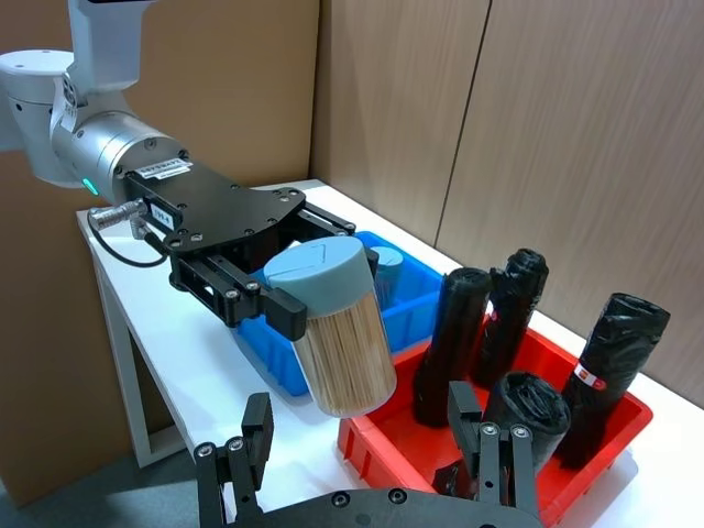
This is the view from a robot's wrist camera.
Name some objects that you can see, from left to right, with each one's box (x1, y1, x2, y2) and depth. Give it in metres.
- blue plastic bin: [233, 232, 442, 396]; 0.497 m
- blue lidded container: [264, 237, 396, 418]; 0.202 m
- red plastic bin: [338, 329, 652, 527]; 0.318 m
- blue lidded container: [372, 245, 404, 310]; 0.534 m
- black plastic bag roll: [413, 267, 492, 427]; 0.353 m
- black plastic bag roll: [469, 249, 549, 389]; 0.415 m
- black plastic bag roll: [482, 372, 570, 473]; 0.251 m
- black plastic bag roll: [559, 293, 670, 469]; 0.345 m

